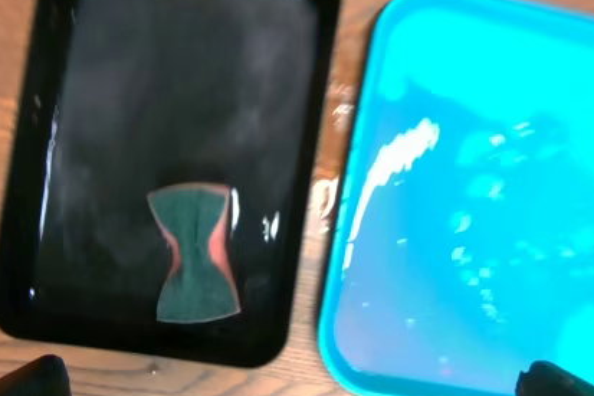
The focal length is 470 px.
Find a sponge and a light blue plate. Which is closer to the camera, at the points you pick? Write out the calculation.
Sponge: at (199, 298), depth ≈ 30.4 cm
Light blue plate: at (544, 234), depth ≈ 35.8 cm
Depths: 30.4 < 35.8
Closer: sponge
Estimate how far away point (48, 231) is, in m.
0.318
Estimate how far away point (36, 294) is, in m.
0.316
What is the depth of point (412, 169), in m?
0.346
